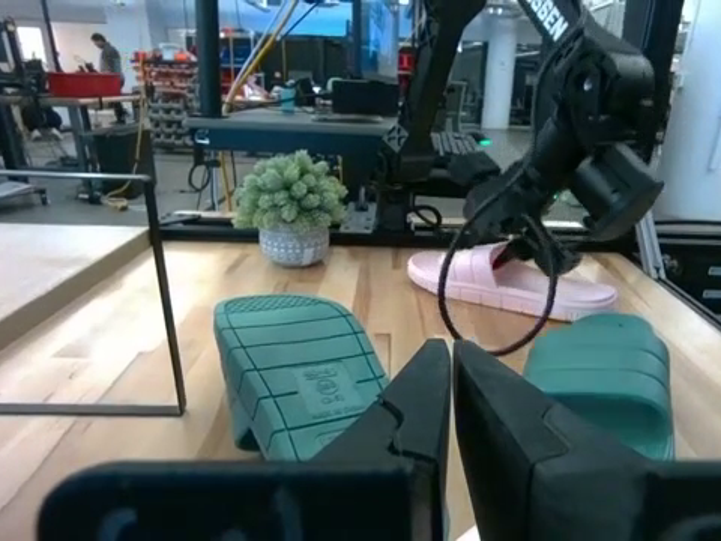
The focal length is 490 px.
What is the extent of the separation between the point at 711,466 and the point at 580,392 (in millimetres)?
289

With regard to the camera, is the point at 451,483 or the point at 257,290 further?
the point at 257,290

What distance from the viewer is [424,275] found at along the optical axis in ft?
1.975

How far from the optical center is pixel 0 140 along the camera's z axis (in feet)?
12.697

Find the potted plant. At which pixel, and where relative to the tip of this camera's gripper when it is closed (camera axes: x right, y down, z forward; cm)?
[290,203], offset (-10.5, -10.2, 50.3)

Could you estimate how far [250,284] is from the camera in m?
0.611

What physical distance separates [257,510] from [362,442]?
0.090ft

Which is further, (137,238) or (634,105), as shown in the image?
(634,105)

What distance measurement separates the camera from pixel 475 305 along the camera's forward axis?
0.550 meters

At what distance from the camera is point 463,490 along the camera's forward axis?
0.287m

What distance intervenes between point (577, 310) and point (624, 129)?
0.643ft

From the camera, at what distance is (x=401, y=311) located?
1.750 feet

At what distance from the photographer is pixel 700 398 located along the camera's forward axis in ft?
1.236

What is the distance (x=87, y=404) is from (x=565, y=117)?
18.58 inches

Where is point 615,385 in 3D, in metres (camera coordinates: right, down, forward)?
(0.158, 0.072, 0.287)

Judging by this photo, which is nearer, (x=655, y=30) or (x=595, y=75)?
(x=595, y=75)

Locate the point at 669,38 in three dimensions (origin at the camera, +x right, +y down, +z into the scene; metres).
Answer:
(0.398, -0.300, 0.589)

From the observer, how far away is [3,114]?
3793 mm
